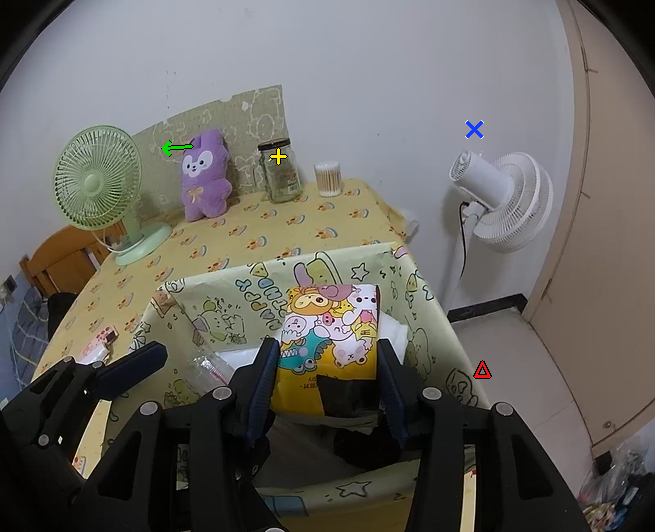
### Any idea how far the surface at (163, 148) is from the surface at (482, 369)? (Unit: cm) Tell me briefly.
The surface at (163, 148) and the surface at (482, 369) sit about 140.7 cm from each other.

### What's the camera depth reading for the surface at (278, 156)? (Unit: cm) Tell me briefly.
Relative to the camera, the surface at (278, 156) sits at a depth of 48.2 cm.

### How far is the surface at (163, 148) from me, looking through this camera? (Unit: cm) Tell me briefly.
The distance from the camera to the surface at (163, 148) is 51.5 cm.

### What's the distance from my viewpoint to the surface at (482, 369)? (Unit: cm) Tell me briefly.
The surface at (482, 369) has a depth from the camera of 90.0 cm.

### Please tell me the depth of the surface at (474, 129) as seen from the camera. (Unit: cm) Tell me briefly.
In this image, the depth of the surface at (474, 129) is roughly 54.5 cm.

